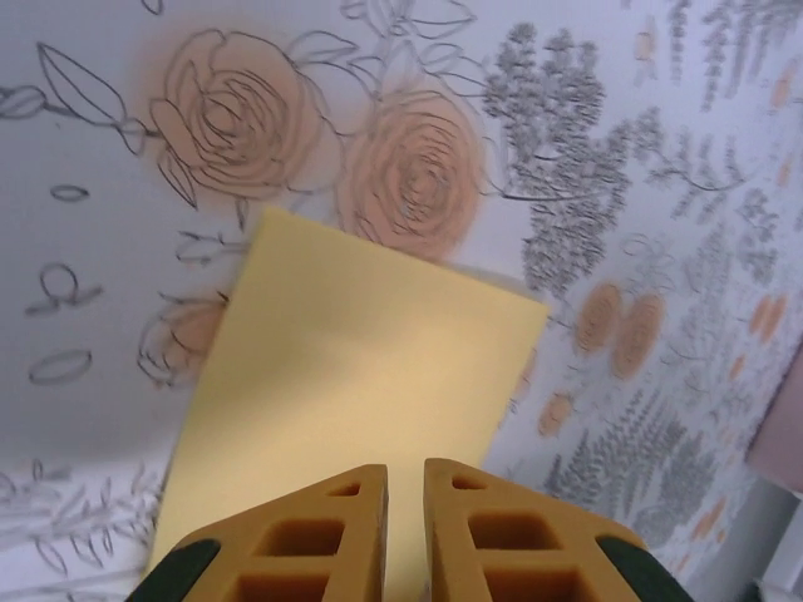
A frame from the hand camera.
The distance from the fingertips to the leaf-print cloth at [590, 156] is 110 millimeters.
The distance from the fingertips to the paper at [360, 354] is 34 millimeters.
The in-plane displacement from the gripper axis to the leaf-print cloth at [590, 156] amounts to 55 millimeters right and 48 millimeters up.
